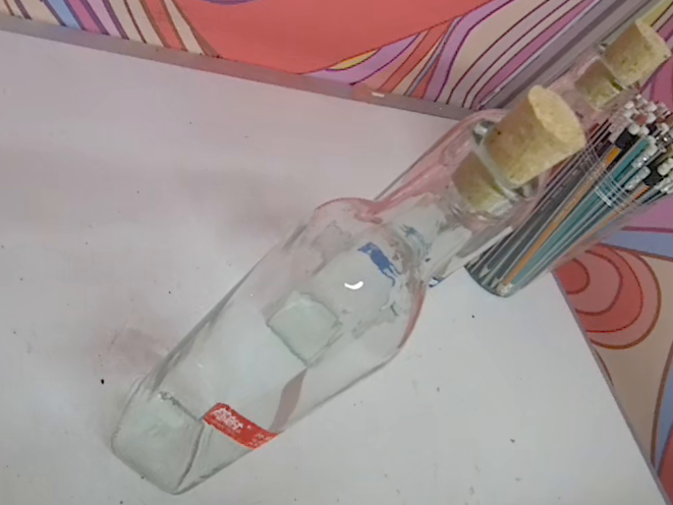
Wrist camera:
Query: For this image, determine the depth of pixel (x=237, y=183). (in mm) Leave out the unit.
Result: 534
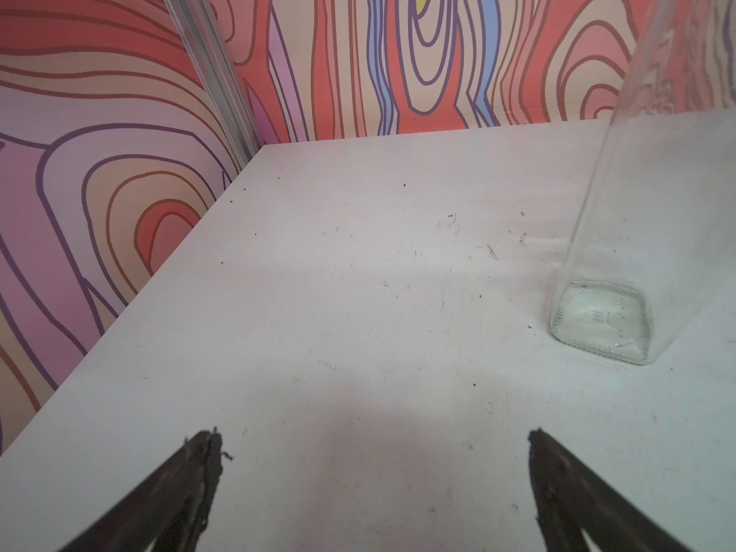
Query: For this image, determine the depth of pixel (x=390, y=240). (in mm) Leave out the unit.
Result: 274
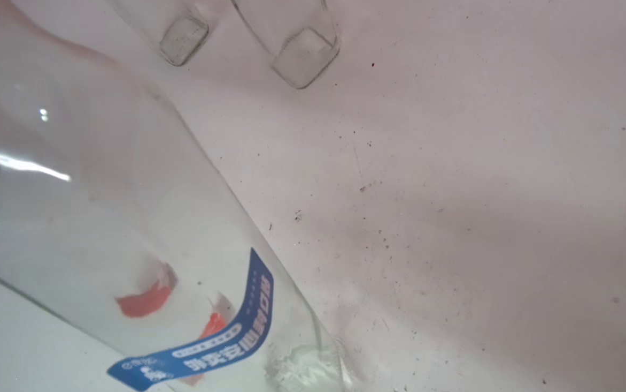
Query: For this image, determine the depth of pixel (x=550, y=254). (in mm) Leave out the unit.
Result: 216
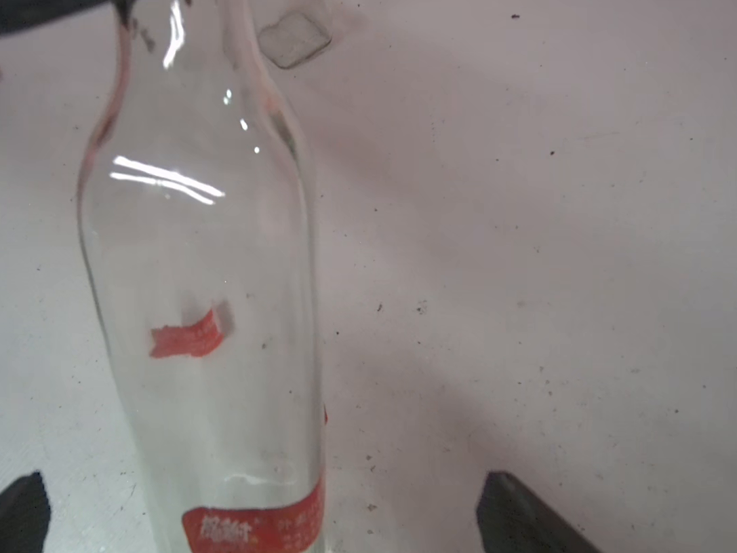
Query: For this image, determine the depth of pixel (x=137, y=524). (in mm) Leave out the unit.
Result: 220
